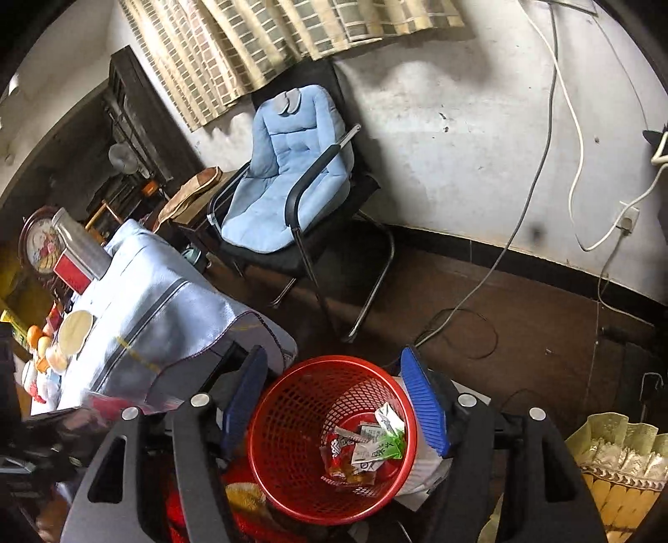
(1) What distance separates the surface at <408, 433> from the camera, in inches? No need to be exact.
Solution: I'd say 9 inches.
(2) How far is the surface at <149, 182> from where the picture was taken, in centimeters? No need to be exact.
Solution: About 233 centimeters from the camera.
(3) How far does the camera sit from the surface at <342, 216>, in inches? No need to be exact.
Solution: Looks like 29 inches.
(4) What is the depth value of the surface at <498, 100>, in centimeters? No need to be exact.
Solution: Estimated at 43 centimeters.
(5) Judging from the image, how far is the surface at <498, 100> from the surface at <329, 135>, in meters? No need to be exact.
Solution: About 0.50 meters.
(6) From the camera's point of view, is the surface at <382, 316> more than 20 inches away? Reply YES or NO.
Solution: YES
